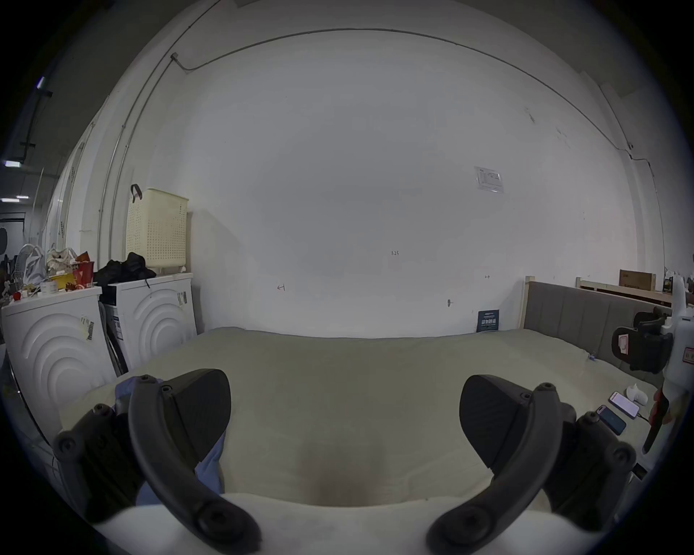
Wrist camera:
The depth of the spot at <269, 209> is 43 in.
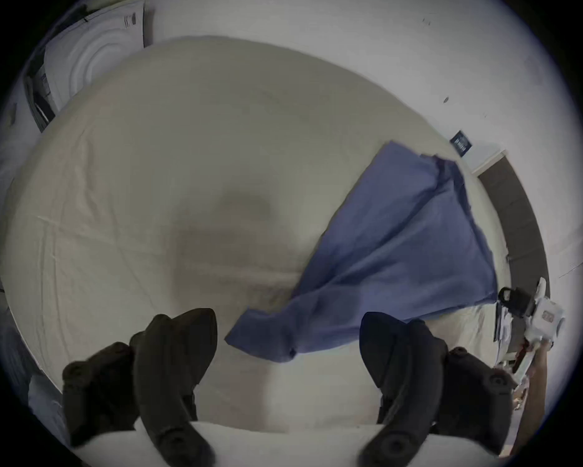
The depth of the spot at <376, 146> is 10 in.
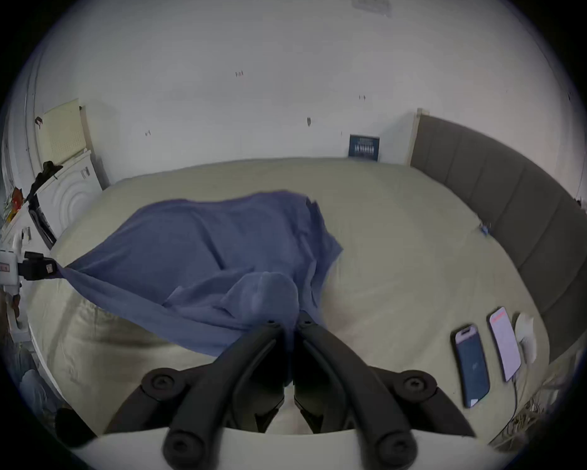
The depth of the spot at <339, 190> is 21 in.
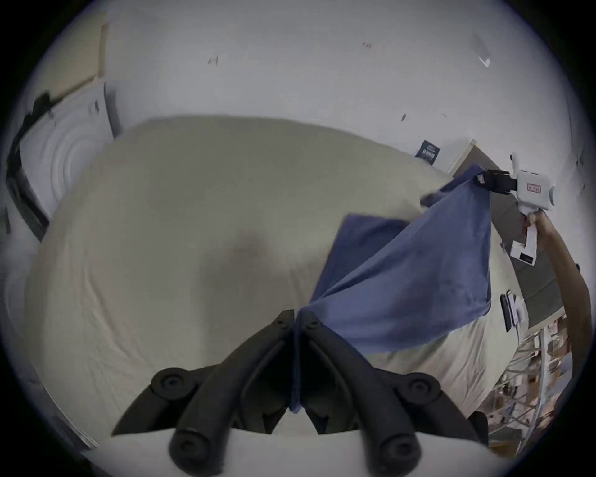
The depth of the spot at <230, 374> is 2 in.
